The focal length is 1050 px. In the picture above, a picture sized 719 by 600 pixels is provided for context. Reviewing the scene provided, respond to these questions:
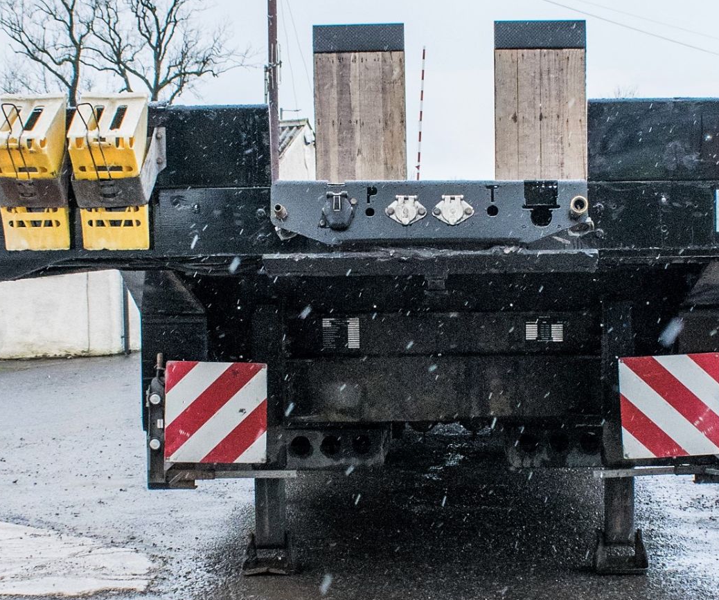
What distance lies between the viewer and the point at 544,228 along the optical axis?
389cm

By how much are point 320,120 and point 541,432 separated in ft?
5.67

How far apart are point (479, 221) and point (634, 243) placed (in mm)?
605

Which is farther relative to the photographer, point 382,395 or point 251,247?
point 382,395

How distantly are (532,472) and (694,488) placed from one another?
1085 mm

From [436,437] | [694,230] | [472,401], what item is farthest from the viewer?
[436,437]

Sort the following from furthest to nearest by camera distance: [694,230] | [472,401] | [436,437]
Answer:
[436,437] > [472,401] > [694,230]

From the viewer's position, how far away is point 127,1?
39593 mm

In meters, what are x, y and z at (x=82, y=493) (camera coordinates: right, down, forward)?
(-1.79, 1.25, 6.98)

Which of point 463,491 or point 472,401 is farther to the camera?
point 463,491

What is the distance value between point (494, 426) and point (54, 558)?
2280mm

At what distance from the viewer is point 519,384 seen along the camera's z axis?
4.72 metres

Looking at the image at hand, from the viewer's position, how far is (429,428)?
5184 mm

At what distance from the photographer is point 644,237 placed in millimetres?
3910

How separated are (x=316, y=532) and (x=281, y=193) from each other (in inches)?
93.7

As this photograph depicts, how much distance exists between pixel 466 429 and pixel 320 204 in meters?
2.07

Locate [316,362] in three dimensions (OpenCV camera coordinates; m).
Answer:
(-0.19, 0.28, 4.79)

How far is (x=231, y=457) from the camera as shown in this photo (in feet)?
15.1

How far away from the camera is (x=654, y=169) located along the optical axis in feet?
12.8

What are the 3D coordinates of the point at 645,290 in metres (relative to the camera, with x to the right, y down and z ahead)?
(1.26, -0.04, 4.56)

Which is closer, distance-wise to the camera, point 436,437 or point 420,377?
point 420,377

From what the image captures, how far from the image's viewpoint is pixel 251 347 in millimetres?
4816

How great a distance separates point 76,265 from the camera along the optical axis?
4.15 metres
